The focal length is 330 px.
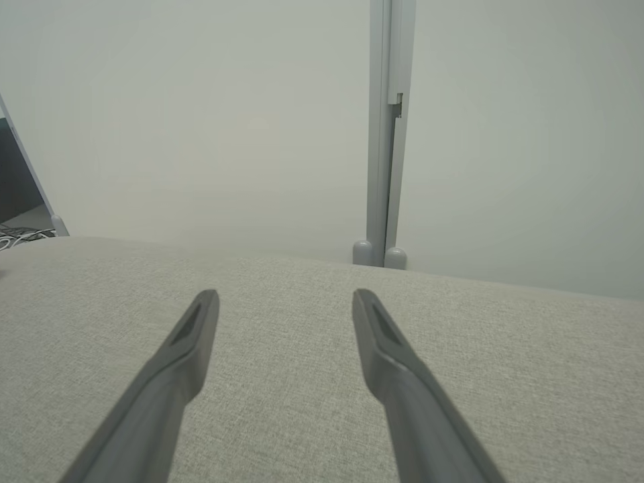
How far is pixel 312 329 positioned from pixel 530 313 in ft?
0.587

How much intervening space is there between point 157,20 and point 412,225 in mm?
606

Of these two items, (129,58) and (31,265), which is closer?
(31,265)

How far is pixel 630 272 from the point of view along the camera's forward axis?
545 mm

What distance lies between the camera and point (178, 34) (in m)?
0.611

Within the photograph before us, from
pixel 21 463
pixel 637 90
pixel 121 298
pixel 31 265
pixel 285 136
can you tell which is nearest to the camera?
pixel 21 463

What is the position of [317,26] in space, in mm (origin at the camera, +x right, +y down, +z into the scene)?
(-9, -335, 543)

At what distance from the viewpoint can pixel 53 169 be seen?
0.869m

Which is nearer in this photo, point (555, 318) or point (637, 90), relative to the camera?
point (555, 318)

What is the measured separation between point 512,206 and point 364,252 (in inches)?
10.20

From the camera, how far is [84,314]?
0.916 ft

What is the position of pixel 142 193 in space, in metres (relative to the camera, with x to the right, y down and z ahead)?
(-0.461, -0.125, 0.812)

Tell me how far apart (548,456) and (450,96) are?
47.8cm

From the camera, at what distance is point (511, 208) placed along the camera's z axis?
1.845ft

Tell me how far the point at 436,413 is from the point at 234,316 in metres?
0.230

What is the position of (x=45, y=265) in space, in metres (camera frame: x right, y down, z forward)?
(-0.359, 0.030, 0.386)

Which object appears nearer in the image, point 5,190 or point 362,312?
point 362,312

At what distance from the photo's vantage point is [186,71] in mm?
636

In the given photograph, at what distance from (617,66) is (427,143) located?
23.3cm

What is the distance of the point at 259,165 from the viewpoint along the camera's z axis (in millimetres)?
679

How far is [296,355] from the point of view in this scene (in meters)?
0.229

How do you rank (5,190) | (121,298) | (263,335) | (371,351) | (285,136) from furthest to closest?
(5,190) > (285,136) > (121,298) > (263,335) > (371,351)

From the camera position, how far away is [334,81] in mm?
572
